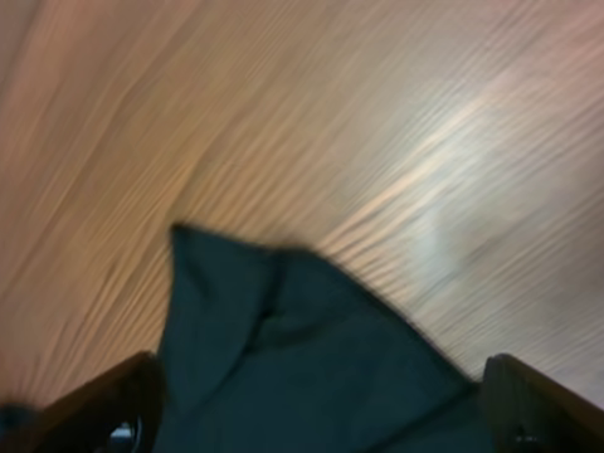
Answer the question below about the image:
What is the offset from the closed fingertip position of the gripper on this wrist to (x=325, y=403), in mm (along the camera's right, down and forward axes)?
(13, 100, 214)

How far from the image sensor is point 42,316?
1.569 ft

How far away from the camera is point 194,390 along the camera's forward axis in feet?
1.221

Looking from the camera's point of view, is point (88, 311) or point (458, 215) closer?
point (458, 215)

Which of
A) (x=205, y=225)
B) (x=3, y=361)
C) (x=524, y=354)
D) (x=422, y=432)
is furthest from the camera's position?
(x=3, y=361)

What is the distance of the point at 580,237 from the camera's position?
22.0cm

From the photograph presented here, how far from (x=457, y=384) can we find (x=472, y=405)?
16 mm

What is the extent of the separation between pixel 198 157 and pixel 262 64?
94 mm

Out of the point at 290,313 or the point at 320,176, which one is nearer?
the point at 320,176

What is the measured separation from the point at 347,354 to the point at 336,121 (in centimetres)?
16.7

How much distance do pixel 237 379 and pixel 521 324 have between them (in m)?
0.227

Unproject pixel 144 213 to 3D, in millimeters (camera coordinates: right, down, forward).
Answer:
(-145, -12, 383)

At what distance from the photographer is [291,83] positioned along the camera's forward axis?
0.298 meters

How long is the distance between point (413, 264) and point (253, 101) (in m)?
0.171

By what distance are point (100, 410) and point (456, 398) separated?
0.248 metres

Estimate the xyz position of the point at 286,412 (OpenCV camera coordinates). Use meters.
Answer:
(-0.012, 0.149, 0.327)

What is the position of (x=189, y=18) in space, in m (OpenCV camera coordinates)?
(-0.092, -0.170, 0.336)

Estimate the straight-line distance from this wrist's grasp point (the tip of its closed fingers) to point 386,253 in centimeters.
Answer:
18.9

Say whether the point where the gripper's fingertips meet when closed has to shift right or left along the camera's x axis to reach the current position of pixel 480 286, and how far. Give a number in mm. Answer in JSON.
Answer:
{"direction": "right", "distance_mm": 106}

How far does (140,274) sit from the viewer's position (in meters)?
0.394

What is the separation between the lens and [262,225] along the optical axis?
1.055 feet

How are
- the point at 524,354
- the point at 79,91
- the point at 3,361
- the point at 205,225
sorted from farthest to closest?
the point at 3,361 > the point at 79,91 > the point at 205,225 > the point at 524,354

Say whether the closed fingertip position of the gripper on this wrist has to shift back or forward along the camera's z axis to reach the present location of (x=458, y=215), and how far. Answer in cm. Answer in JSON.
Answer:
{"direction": "forward", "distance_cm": 15.6}

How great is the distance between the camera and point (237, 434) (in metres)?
0.355

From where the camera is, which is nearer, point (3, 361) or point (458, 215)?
point (458, 215)

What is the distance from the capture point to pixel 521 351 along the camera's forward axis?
0.787 ft

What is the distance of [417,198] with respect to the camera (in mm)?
262
